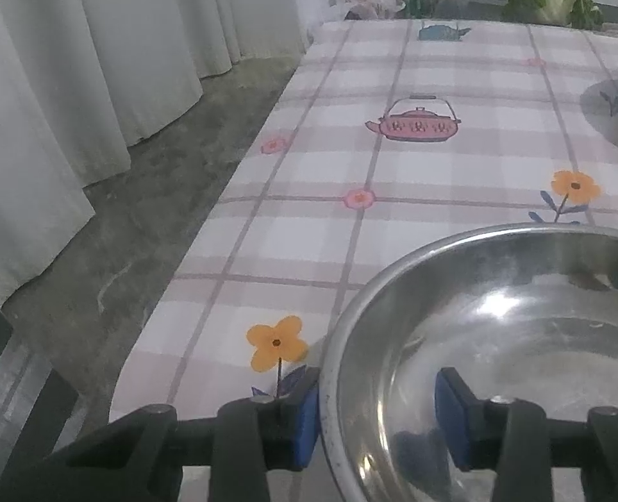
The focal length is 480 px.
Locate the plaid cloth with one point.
(442, 150)
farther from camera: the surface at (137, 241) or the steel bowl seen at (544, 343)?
The surface at (137, 241) sits farther back.
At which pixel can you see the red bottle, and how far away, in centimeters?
I can't answer that: there isn't a red bottle in the photo.
